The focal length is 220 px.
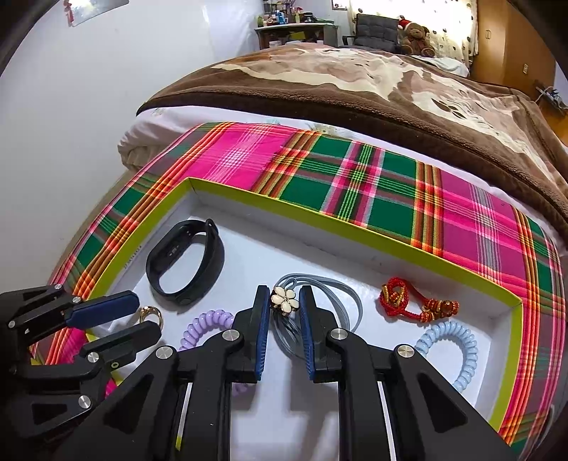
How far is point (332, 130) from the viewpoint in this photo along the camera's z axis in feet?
1.07

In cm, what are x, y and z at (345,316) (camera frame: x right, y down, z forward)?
(3.8, 4.7, 12.2)

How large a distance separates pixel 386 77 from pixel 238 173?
766 mm

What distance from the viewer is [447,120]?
37.1 cm

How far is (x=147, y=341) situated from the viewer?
0.336ft

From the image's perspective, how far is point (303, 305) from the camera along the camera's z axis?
0.332ft

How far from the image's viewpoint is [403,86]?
1.817 ft

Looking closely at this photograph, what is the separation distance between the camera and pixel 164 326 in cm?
12.8

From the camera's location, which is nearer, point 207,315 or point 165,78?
point 207,315

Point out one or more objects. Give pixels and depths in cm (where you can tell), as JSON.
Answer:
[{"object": "black fitness band", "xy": [186, 260]}, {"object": "purple coil hair tie", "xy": [202, 325]}, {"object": "grey hair tie", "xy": [341, 294]}, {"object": "white flower charm", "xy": [283, 300], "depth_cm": 11.8}, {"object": "red beaded cord", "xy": [415, 301]}, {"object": "gold ring", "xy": [151, 310]}]

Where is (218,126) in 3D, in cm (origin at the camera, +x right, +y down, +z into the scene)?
(-9.3, -16.4, 28.1)

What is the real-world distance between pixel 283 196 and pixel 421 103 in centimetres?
59.8

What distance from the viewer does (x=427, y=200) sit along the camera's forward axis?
0.541 ft

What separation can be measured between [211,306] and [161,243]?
0.06 m

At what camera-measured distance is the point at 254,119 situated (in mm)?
378

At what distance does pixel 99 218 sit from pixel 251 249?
0.21m

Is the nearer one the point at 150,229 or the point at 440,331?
the point at 440,331
